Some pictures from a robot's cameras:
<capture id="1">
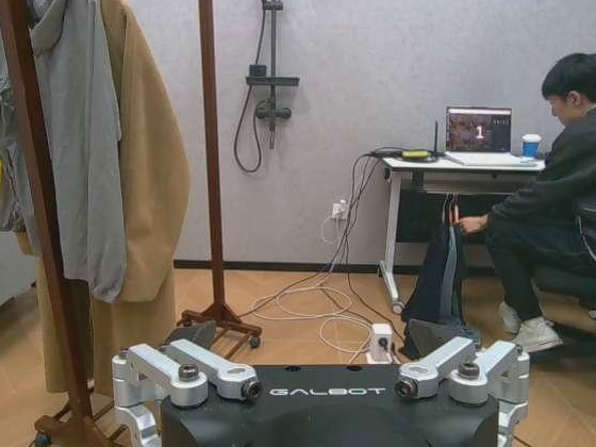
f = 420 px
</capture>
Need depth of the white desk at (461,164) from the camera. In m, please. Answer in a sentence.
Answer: The white desk at (461,164) lies at roughly 1.95 m from the camera.
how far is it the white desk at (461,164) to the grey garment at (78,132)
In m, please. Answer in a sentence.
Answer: In the real scene, the white desk at (461,164) and the grey garment at (78,132) are separated by 1.62 m, point to point.
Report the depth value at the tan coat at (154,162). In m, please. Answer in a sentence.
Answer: The tan coat at (154,162) lies at roughly 0.94 m from the camera.
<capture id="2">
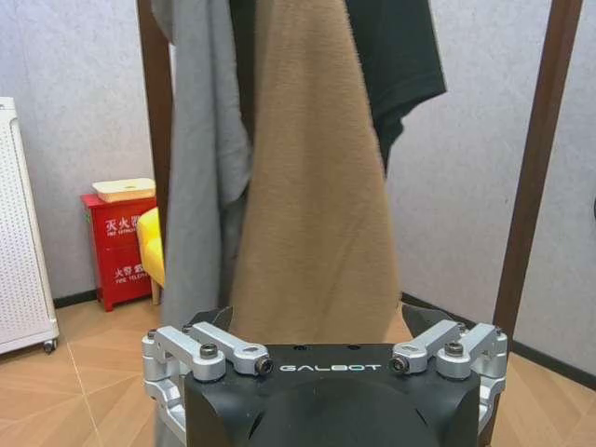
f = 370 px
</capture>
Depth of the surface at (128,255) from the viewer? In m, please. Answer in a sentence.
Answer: The camera depth at the surface at (128,255) is 1.89 m.
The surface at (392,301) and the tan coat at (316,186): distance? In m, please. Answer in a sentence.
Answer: distance from the surface at (392,301) to the tan coat at (316,186) is roughly 0.12 m
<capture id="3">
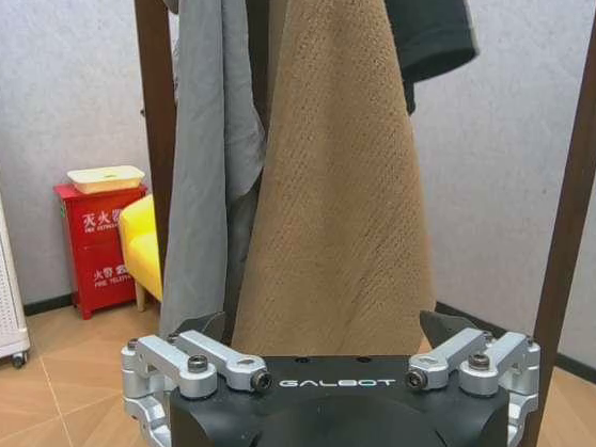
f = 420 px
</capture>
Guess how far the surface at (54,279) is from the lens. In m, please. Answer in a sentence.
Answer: In this image, the depth of the surface at (54,279) is roughly 1.97 m.
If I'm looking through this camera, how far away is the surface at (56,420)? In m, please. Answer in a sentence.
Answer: Relative to the camera, the surface at (56,420) sits at a depth of 1.31 m.
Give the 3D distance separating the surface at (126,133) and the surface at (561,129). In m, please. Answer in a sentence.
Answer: The straight-line distance between the surface at (126,133) and the surface at (561,129) is 1.86 m.
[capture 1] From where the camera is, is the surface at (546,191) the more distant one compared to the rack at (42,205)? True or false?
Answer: True
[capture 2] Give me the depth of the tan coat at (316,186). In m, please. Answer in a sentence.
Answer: From the lens, the tan coat at (316,186) is about 0.31 m away.
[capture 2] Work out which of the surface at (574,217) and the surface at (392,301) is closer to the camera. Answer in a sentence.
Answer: Weighing the surface at (574,217) against the surface at (392,301) for camera distance, the nearer is the surface at (392,301).
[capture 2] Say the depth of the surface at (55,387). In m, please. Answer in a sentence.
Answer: The distance from the camera to the surface at (55,387) is 1.36 m.
